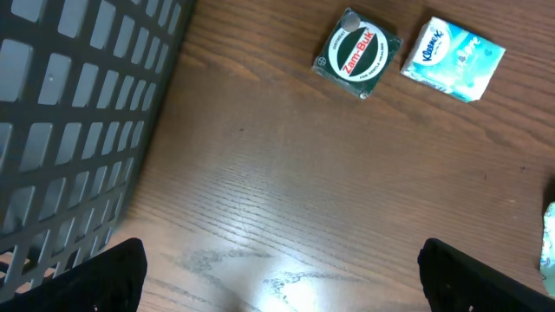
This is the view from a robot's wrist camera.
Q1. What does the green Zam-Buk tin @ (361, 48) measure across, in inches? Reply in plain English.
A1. A gripper closing on the green Zam-Buk tin @ (361, 48) needs an opening of about 2.3 in.

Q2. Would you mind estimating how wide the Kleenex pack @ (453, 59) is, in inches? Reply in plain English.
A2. Edge to edge, the Kleenex pack @ (453, 59) spans 2.9 in.

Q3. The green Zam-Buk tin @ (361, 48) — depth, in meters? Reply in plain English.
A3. The camera sees the green Zam-Buk tin @ (361, 48) at a depth of 0.263 m.

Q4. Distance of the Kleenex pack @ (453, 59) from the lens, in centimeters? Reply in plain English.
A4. Looking through the camera, the Kleenex pack @ (453, 59) is about 25.7 cm away.

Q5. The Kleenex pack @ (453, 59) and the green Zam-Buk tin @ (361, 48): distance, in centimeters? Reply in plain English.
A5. The Euclidean distance from the Kleenex pack @ (453, 59) to the green Zam-Buk tin @ (361, 48) measures 8.5 cm.

